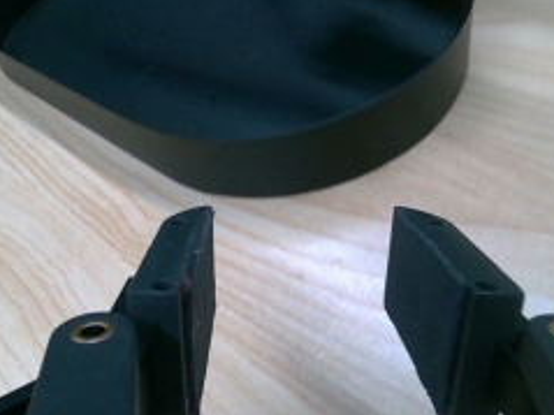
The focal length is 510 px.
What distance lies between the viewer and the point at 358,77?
21.5cm

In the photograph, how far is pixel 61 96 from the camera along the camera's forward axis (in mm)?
227

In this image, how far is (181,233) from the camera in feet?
0.302

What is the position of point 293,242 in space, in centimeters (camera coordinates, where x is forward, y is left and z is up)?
(17.0, -0.5, -1.2)

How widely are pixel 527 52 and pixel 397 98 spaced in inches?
3.14

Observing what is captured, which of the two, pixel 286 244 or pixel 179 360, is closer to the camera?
pixel 179 360

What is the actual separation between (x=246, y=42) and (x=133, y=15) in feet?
0.294

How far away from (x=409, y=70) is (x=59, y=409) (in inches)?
7.56

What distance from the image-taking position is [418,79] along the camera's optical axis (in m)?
0.163

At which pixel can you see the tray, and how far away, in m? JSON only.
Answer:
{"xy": [316, 156], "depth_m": 0.168}

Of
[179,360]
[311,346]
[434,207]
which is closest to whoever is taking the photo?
[179,360]

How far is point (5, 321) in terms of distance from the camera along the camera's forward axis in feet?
0.572

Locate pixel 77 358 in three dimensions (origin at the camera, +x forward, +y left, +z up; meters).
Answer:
(0.062, 0.025, -0.019)

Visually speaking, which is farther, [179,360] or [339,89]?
[339,89]

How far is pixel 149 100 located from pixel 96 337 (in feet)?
0.615

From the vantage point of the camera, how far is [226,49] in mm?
251

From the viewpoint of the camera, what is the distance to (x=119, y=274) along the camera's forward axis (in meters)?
0.177

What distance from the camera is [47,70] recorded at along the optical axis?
0.917ft
